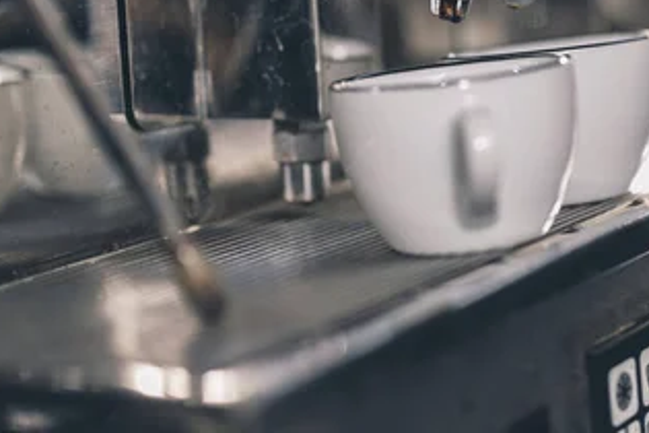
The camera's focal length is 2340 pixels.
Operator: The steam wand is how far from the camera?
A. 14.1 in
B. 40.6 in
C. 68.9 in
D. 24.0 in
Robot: D
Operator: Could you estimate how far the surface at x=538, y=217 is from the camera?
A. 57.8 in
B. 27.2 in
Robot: B
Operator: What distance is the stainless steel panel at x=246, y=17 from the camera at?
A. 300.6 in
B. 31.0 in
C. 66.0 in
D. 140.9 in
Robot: B
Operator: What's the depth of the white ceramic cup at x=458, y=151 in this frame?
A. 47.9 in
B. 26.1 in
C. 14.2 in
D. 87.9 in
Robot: B
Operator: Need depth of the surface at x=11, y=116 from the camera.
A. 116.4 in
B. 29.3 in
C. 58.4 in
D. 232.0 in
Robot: B
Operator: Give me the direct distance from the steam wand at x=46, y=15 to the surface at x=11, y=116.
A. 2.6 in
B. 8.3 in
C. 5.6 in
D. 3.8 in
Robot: C
